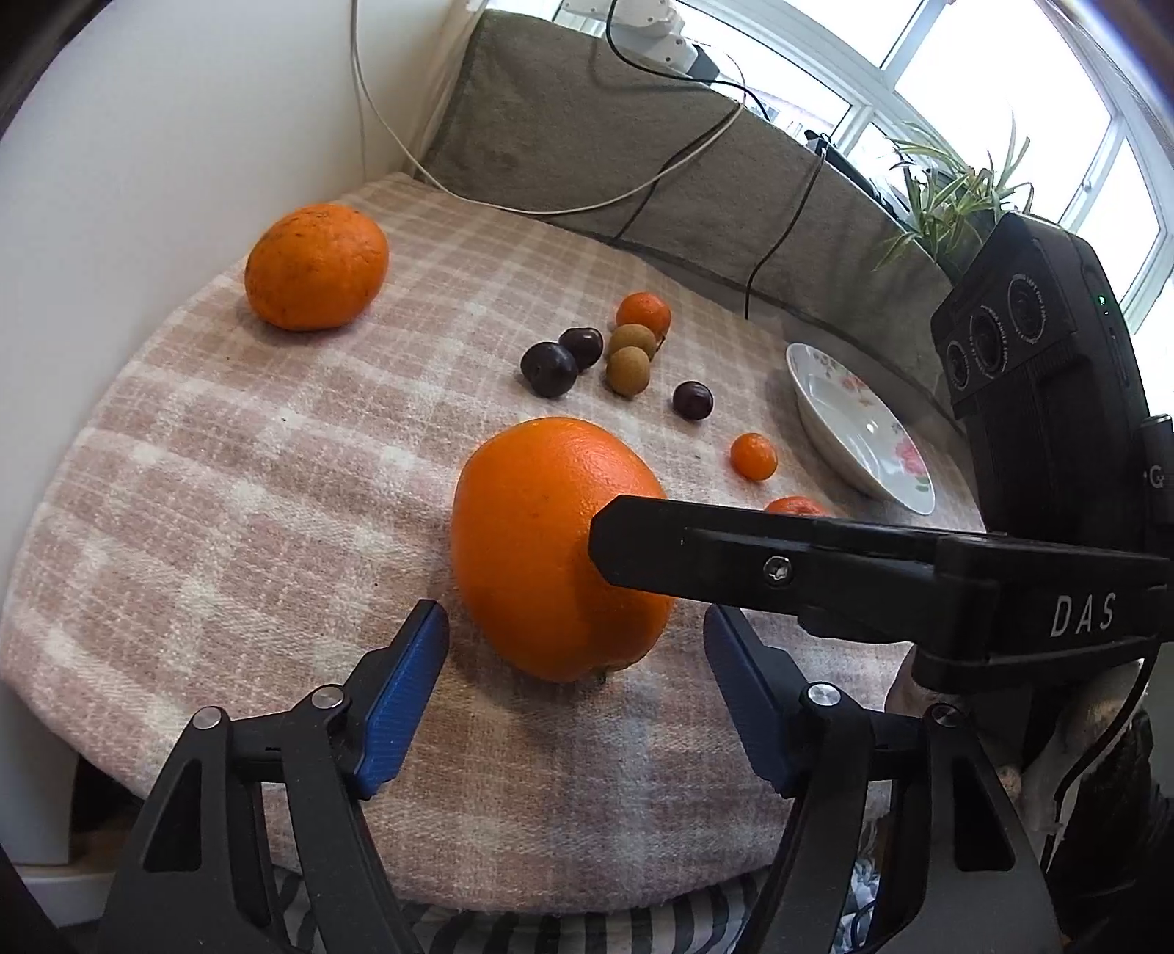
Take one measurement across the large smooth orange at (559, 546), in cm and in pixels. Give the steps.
Real size ≈ 7.0 cm
Opposite edges: (548, 416), (571, 681)
Apparent size = √((571 - 548)² + (681 - 416)²) = 266 px
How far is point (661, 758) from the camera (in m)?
0.129
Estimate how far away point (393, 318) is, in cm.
20.6
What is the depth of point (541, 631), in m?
0.100
